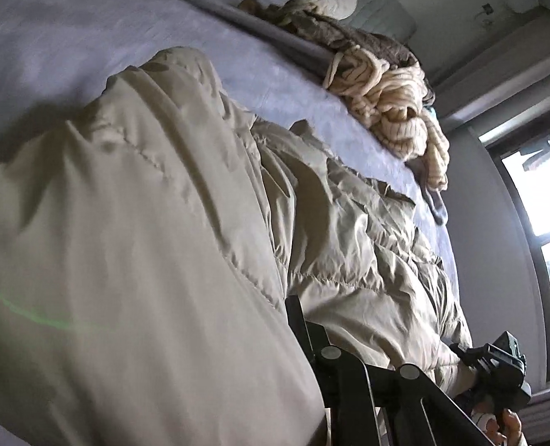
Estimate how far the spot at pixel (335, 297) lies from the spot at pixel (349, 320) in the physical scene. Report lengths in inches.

0.7 inches

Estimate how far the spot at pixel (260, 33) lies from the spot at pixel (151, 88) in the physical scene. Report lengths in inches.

20.9 inches

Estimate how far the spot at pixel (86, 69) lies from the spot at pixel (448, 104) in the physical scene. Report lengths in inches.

68.6 inches

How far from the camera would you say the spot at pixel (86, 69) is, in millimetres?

192 millimetres

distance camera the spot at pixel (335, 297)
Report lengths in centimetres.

15.7 centimetres

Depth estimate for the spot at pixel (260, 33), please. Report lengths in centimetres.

48.0 centimetres

